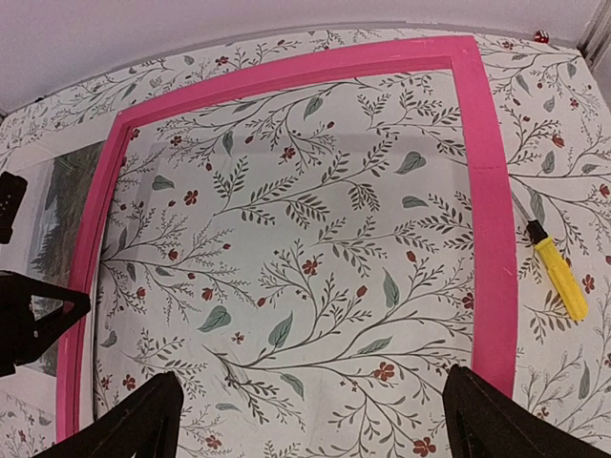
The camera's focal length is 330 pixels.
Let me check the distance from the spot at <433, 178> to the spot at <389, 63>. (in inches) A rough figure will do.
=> 5 in
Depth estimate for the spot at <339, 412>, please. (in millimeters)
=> 231 mm
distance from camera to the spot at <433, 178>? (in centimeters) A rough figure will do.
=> 28 cm
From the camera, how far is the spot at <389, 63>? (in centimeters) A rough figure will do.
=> 19 cm
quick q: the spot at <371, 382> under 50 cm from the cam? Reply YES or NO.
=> YES
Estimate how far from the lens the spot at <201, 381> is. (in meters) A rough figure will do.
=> 0.26 m
